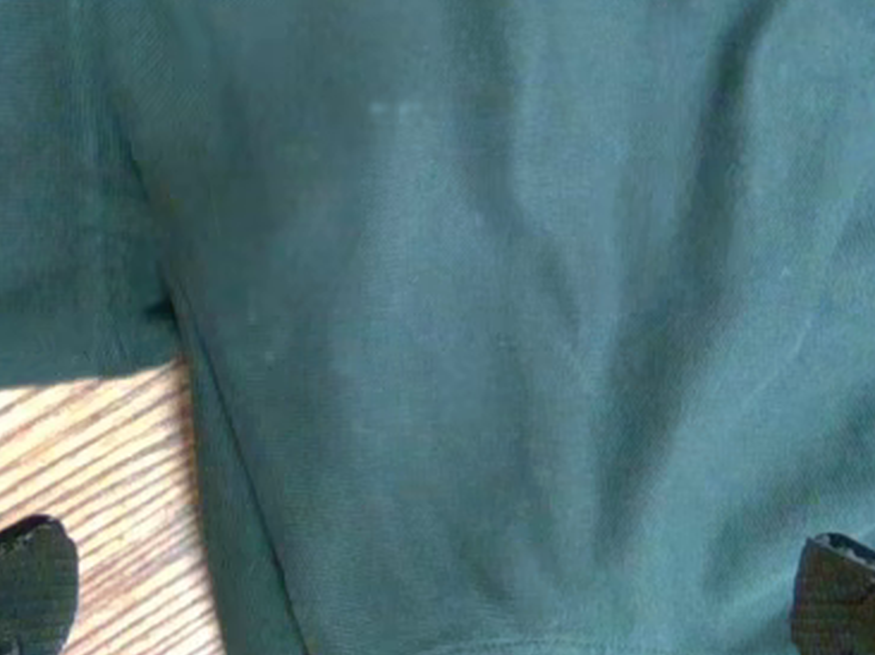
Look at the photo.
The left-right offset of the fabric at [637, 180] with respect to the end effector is 0.050 m right.
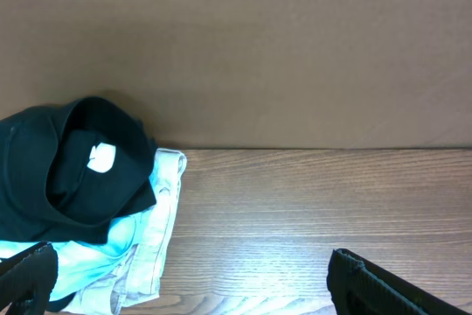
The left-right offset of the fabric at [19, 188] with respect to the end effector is 0.167 m left.
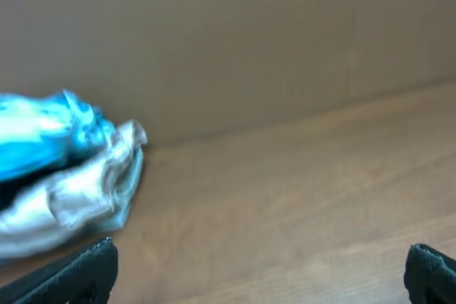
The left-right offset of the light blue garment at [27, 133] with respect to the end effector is 0.278 m left.
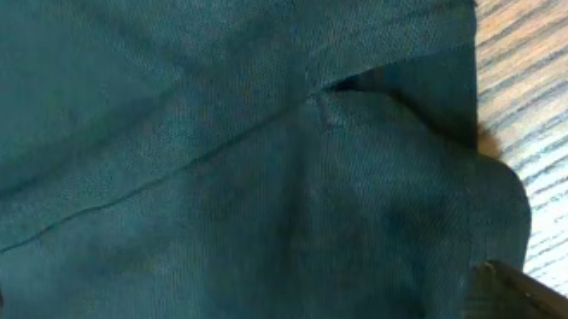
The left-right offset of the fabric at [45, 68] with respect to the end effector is 0.063 m left.
